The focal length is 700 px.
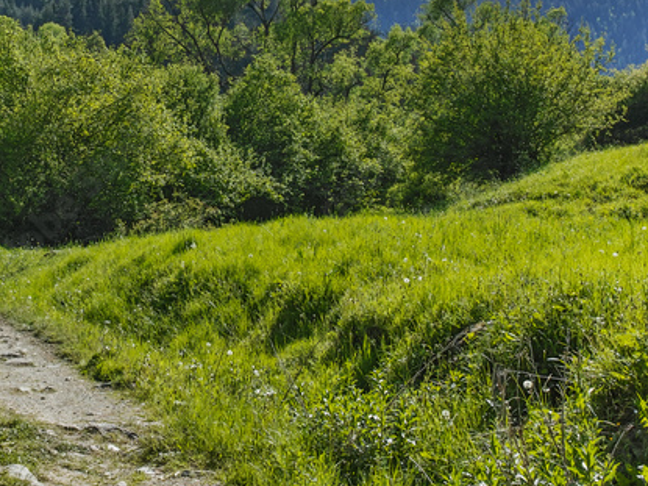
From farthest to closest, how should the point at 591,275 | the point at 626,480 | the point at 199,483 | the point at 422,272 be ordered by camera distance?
1. the point at 422,272
2. the point at 591,275
3. the point at 199,483
4. the point at 626,480

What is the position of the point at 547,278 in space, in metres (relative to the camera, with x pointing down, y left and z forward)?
(0.35, -2.30, 7.92)

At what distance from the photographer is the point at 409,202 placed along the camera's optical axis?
34565mm

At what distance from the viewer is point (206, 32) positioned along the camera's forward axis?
55.4m

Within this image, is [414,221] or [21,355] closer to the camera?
[21,355]

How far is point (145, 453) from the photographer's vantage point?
711 cm

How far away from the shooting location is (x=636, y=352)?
576 centimetres

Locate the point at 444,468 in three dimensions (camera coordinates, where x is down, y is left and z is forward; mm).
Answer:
(1787, -911, 5949)

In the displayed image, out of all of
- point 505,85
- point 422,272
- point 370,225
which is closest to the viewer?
point 422,272

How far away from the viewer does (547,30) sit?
1313 inches

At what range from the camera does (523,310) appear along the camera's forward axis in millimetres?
7448

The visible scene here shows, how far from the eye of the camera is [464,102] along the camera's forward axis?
106 ft

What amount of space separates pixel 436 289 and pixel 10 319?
887 cm

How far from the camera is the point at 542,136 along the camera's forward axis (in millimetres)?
31872

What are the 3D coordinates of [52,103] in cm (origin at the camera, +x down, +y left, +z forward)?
(-522, 1023, 2467)

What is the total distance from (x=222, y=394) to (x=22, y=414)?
7.66 ft

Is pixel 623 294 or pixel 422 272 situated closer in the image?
pixel 623 294

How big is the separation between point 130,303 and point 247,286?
2583 mm

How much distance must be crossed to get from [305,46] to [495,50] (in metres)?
26.2

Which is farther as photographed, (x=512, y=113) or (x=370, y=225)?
(x=512, y=113)

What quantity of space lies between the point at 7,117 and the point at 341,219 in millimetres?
16254

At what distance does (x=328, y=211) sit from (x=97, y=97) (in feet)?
44.9

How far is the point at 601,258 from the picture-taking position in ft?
28.5
